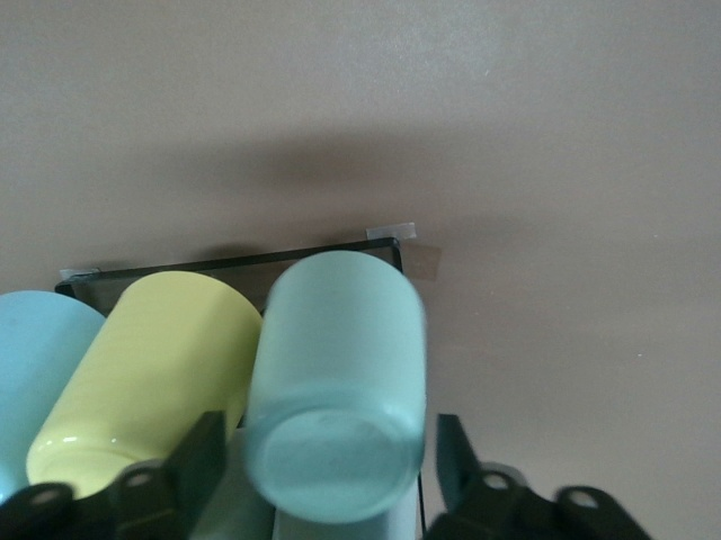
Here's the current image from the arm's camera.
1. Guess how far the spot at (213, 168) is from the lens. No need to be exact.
Looks like 26 cm.
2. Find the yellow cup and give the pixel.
(147, 372)
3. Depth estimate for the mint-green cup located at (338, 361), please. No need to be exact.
Estimated at 13 cm.
